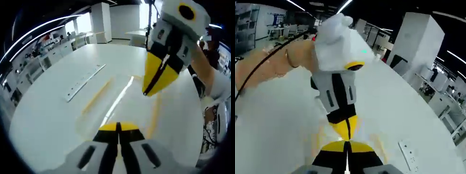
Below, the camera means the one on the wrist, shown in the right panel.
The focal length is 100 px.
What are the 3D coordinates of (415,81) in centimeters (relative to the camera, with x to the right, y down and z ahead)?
(201.8, -23.3, 267.3)

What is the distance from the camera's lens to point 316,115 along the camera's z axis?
297 mm

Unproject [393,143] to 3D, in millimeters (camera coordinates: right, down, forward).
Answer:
(153, 189, 285)

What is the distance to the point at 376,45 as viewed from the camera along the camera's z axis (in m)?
6.017

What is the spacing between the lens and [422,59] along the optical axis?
2.314 m

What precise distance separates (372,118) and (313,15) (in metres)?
6.559

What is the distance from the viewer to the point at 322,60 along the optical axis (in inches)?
4.70

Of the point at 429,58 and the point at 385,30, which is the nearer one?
the point at 429,58

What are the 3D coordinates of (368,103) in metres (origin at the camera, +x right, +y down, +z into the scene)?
(0.079, 0.072, 0.437)

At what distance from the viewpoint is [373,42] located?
19.840 feet

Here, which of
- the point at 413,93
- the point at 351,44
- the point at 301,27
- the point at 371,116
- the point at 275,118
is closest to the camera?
the point at 351,44

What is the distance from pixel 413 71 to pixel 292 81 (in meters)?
2.959

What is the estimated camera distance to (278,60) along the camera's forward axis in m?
0.177

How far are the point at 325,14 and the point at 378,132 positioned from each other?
6620 millimetres

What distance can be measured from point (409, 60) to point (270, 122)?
3.032 metres

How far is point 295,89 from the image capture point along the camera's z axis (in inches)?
14.46

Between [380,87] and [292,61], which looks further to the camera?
[380,87]

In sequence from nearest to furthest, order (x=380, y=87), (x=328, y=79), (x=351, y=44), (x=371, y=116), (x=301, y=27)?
(x=351, y=44), (x=328, y=79), (x=371, y=116), (x=380, y=87), (x=301, y=27)

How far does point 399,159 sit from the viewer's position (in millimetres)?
233

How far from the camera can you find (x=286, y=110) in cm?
26.9

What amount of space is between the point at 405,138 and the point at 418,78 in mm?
3076

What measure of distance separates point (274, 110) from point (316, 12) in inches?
258.36

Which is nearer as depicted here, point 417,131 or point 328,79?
point 328,79
